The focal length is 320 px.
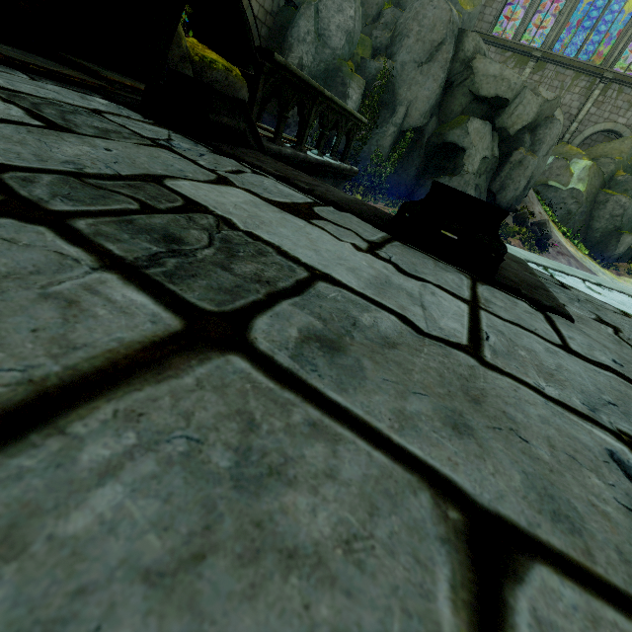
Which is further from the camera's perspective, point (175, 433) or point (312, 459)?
point (312, 459)

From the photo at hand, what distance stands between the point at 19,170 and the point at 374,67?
56.6 ft

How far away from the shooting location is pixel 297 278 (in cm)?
96

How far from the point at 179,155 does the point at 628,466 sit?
2264 mm

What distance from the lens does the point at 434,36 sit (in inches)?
545

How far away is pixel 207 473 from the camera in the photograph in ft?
1.27

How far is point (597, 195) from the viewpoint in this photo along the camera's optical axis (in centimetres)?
2139

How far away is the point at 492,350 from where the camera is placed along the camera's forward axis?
3.45 feet

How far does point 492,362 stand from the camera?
0.96 m

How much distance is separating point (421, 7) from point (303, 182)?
56.4 feet

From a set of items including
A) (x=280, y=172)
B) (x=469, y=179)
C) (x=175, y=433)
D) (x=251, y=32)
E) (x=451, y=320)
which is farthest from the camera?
(x=469, y=179)

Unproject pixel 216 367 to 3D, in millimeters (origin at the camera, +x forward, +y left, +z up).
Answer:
(535, 168, -88)

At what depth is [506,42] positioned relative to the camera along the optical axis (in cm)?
2356

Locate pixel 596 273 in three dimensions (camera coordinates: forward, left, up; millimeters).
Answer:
(18562, -16503, 2523)

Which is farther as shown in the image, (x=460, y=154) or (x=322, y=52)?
(x=460, y=154)

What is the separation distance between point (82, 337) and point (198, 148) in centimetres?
221

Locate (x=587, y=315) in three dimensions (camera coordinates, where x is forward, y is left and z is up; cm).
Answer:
(223, -191, 0)

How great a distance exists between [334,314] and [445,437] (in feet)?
1.31

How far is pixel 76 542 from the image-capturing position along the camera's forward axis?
0.29 m

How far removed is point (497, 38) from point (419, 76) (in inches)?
642

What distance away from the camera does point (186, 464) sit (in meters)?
0.39

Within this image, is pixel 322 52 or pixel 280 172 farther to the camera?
pixel 322 52

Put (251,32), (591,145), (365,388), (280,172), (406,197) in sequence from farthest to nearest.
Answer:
(591,145)
(406,197)
(251,32)
(280,172)
(365,388)
